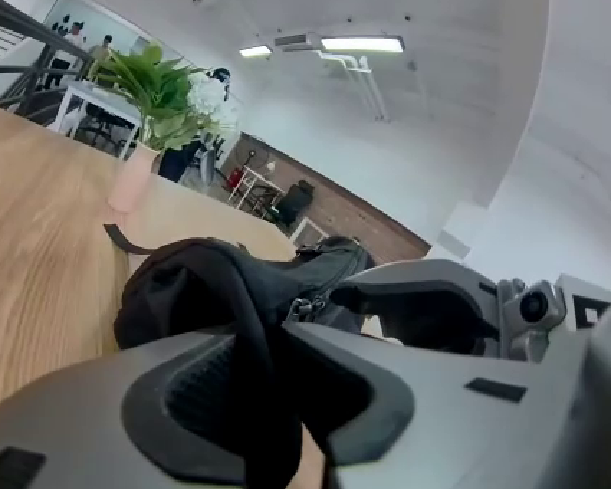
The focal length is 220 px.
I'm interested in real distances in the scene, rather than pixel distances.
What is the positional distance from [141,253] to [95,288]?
0.100m

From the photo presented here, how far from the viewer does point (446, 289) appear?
0.432ft

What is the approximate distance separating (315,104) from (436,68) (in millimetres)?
2431

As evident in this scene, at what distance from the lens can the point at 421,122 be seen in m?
2.890

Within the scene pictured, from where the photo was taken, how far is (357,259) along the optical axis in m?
0.373

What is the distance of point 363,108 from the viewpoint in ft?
11.070

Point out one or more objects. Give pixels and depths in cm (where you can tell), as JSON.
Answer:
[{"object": "bag", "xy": [184, 284], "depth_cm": 11.4}, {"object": "black strap", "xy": [259, 416]}, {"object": "pot", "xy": [130, 183], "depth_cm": 28.3}]

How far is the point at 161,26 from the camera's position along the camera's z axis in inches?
100.83

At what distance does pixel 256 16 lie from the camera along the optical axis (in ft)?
9.089

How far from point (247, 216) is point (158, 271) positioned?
74.8 cm

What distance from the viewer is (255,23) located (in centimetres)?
299.0

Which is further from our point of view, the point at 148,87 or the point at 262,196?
the point at 262,196

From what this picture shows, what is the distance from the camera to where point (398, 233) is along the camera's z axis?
9.699 ft

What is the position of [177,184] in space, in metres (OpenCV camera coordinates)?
(-0.403, -0.187, 0.593)

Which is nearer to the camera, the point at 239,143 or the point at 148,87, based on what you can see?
the point at 148,87

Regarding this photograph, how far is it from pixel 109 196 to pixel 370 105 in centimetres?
371.8

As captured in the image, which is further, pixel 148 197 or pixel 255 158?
pixel 255 158

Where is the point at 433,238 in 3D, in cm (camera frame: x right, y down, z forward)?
(162.7, -5.5, 267.9)
